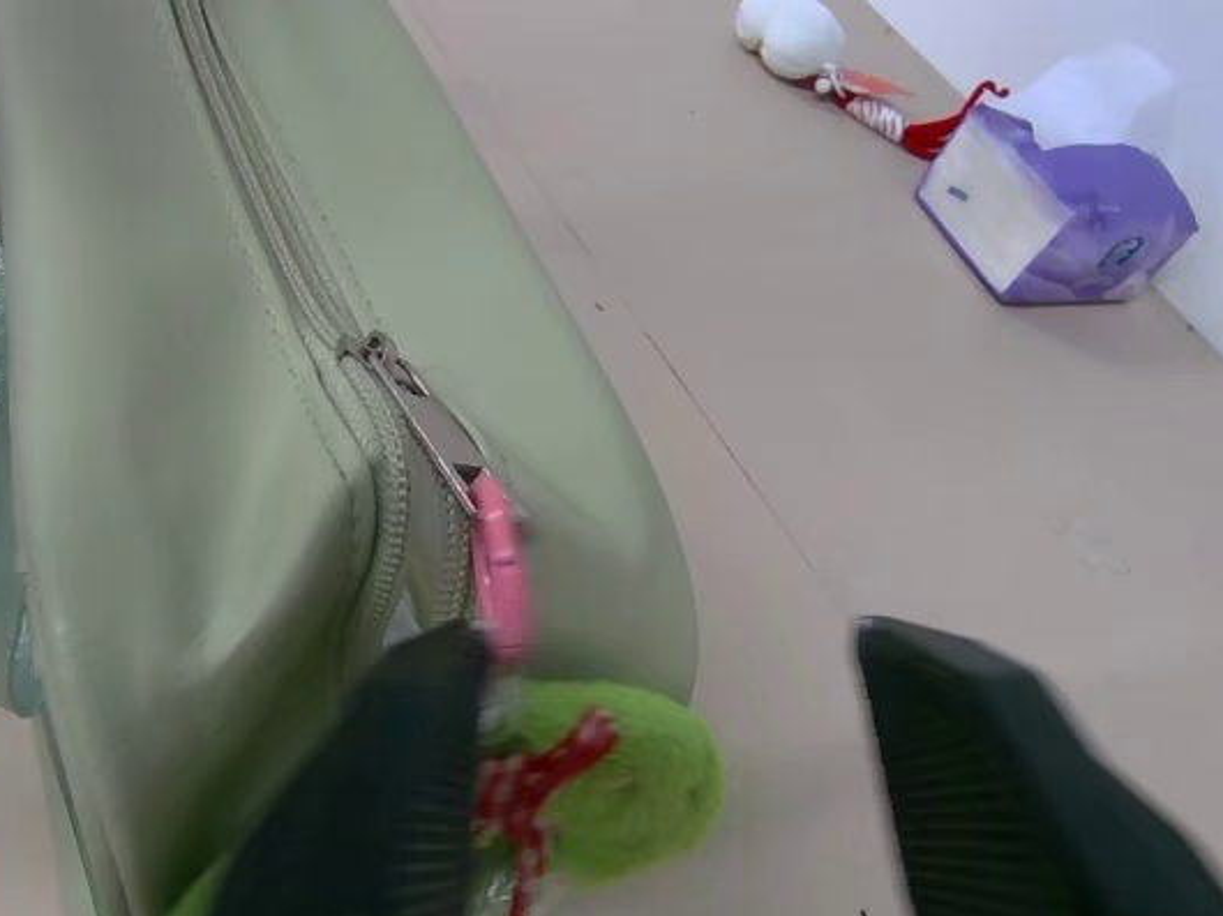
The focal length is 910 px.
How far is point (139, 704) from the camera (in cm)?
8.5
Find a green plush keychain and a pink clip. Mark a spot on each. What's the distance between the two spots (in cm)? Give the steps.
Green plush keychain: at (644, 806), depth ~ 11.5 cm
Pink clip: at (499, 571), depth ~ 9.7 cm
Offset across the image ~ 3.5 cm
Depth offset = 11.5 - 9.7 = 1.8 cm
Distance = sqrt(offset across the image**2 + depth offset**2) = sqrt(3.5**2 + 1.8**2) = 3.9 cm
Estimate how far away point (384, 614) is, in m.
0.102
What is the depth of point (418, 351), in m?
0.111
